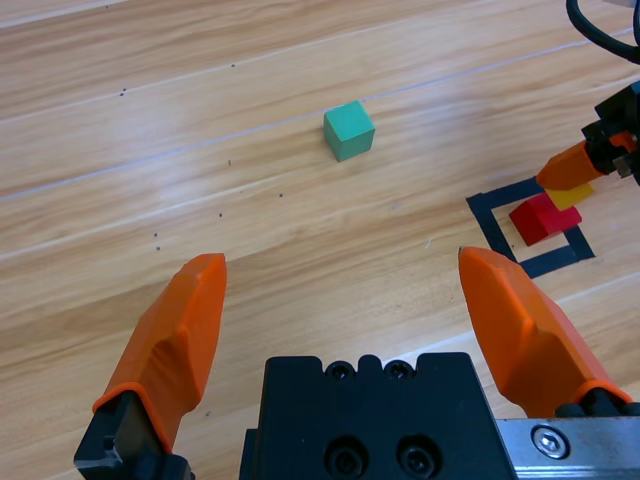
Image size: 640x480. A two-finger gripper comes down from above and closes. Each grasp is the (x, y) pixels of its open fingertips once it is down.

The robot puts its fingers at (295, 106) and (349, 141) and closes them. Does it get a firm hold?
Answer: No

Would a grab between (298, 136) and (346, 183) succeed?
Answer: No

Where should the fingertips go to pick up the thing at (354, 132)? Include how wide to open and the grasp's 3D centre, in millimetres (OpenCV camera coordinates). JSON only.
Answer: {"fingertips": [[318, 121], [374, 157]], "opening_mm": 76, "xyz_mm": [30, -115, 435]}

